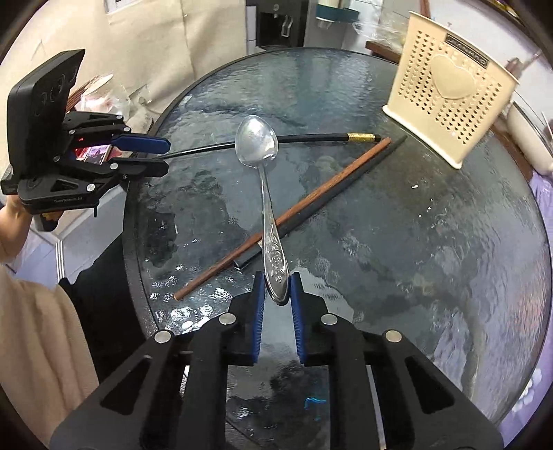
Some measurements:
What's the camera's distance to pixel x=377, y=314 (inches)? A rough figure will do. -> Roughly 5 in.
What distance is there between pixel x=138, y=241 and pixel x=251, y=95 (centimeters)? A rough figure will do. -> About 22 cm.
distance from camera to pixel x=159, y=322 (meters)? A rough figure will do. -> Estimated at 0.11 m.
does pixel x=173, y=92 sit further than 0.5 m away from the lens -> Yes.
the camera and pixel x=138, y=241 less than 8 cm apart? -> No.
